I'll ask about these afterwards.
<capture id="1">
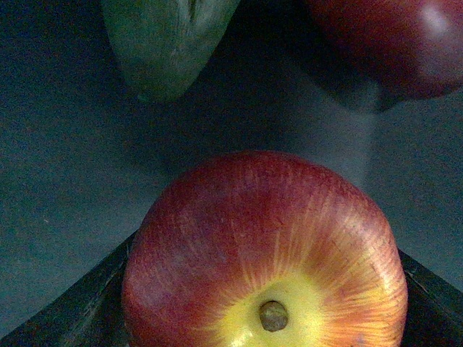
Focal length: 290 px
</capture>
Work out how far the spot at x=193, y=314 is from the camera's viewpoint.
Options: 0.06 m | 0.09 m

0.06 m

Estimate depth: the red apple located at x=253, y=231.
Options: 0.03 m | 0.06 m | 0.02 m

0.06 m

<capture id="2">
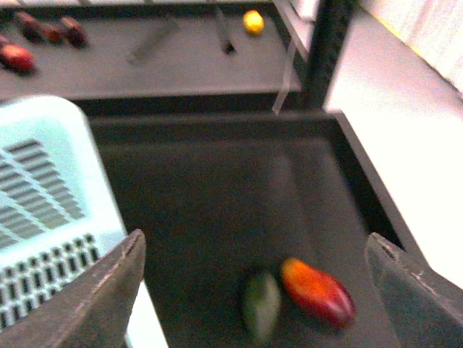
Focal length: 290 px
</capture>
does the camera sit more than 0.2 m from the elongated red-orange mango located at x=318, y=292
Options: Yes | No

Yes

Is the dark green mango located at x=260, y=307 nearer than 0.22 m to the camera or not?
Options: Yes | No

No

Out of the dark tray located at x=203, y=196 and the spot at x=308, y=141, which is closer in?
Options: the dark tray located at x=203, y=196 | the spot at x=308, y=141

the dark tray located at x=203, y=196

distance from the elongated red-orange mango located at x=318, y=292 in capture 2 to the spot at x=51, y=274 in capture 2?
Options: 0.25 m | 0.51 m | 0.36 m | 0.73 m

0.36 m

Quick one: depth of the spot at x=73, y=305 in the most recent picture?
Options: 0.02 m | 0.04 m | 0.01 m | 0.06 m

0.06 m

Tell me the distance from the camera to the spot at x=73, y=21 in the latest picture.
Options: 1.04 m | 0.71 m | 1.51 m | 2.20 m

1.04 m

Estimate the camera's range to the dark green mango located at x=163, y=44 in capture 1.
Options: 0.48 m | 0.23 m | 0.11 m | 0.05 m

0.11 m

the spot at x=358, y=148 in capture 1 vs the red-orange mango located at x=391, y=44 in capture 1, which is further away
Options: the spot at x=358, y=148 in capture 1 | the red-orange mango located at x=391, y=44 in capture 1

the spot at x=358, y=148 in capture 1

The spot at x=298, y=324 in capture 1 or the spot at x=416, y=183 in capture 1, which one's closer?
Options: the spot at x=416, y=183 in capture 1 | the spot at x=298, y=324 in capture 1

the spot at x=298, y=324 in capture 1

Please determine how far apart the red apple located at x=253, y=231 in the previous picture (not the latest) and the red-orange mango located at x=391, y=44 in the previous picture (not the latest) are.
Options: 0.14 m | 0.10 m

0.10 m

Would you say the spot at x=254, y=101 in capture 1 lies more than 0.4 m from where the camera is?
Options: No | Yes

No

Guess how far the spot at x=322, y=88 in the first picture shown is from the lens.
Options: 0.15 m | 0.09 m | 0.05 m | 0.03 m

0.15 m

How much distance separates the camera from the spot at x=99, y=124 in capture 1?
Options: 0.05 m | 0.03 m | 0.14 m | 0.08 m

0.14 m

